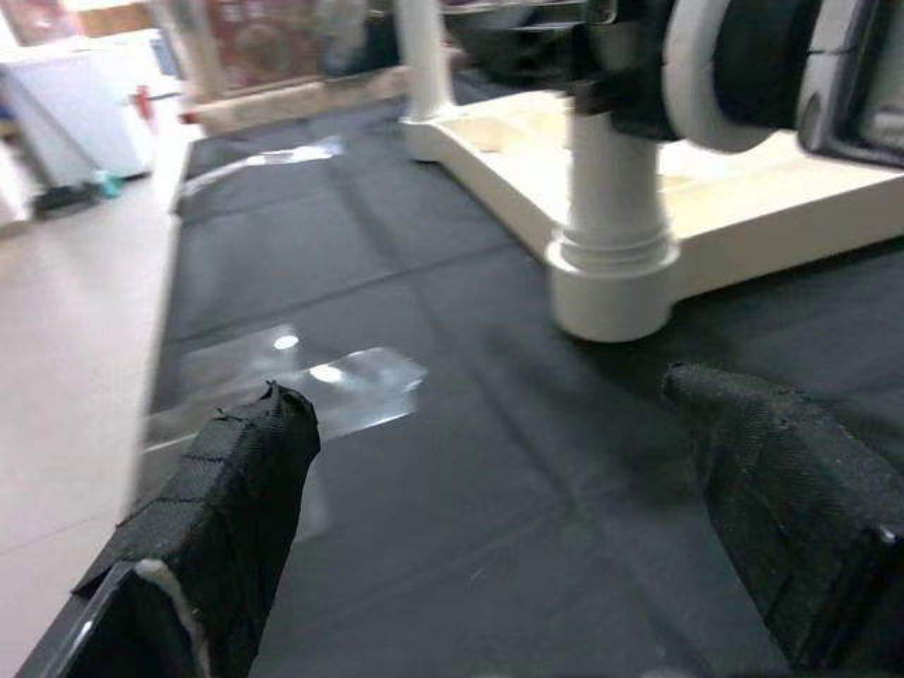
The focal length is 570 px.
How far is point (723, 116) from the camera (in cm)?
16.6
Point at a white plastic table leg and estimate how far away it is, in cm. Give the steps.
Pixel: (613, 254)
Edge pixels: (565, 224), (669, 234)
Apparent size = sqrt((669 - 565)^2 + (234 - 224)^2) = 104 px
True size ≈ 4.5 cm
Depth = focal length * true size / apparent size = 570 * 4.5 / 104 = 24.7 cm
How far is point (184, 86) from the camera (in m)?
1.08
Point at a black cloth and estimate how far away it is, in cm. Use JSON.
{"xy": [519, 530], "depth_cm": 19.6}
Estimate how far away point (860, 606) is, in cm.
6.1
